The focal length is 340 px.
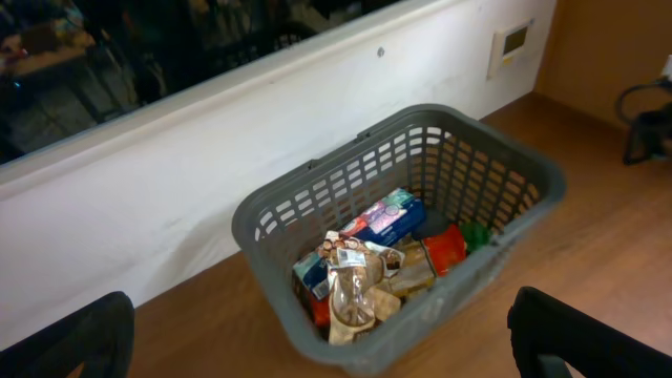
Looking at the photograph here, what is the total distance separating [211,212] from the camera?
708 mm

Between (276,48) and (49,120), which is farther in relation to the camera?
(276,48)

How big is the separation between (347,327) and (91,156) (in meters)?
0.48

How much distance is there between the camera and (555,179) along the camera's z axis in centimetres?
46.7

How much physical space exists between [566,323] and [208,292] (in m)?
0.78

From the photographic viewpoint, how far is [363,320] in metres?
0.55

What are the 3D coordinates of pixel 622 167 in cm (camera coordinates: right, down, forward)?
(68.8, -5.5, 81.4)

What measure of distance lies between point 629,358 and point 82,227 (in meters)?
0.72

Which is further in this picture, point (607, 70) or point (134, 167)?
point (607, 70)

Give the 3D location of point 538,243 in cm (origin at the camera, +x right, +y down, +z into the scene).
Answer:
(42.2, 11.1, 71.1)

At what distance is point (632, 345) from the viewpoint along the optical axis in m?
0.06

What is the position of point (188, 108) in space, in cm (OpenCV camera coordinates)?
(-24.8, -13.6, 56.7)

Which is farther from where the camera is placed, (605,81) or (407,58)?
(605,81)

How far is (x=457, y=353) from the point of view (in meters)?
0.59

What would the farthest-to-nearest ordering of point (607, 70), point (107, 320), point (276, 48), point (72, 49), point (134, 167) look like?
point (607, 70) > point (276, 48) > point (134, 167) > point (72, 49) > point (107, 320)

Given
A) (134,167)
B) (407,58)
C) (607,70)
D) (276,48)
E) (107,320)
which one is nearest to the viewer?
(107,320)

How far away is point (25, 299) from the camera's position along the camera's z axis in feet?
1.98

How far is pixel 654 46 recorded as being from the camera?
77.5 centimetres

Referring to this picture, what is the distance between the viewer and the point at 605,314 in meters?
0.59

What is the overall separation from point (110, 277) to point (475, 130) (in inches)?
29.12

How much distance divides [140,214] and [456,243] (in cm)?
57.6

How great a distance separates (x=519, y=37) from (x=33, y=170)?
1083 mm

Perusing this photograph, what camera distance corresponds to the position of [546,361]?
8.3 centimetres
